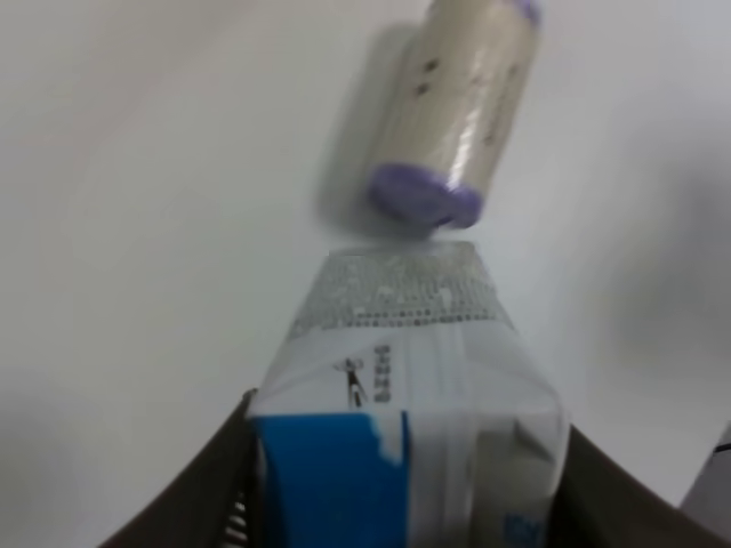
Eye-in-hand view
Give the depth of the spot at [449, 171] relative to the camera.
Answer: 33.8 cm
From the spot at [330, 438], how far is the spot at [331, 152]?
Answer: 31.7 cm
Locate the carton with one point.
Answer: [400, 389]
